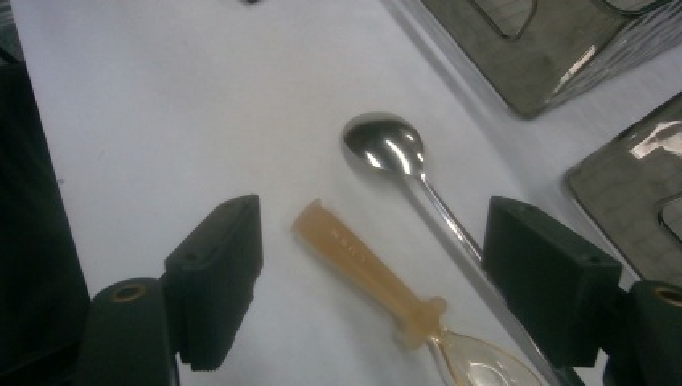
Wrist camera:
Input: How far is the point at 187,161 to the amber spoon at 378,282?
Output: 11.9cm.
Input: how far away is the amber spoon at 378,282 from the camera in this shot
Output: 15.8cm.
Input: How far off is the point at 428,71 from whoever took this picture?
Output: 21.9cm.
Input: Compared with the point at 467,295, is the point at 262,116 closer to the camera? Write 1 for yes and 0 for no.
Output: 0
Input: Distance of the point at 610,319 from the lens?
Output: 6.8cm.
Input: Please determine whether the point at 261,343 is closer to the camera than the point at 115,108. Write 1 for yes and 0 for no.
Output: 1
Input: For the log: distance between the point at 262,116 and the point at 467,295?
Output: 14.5cm.
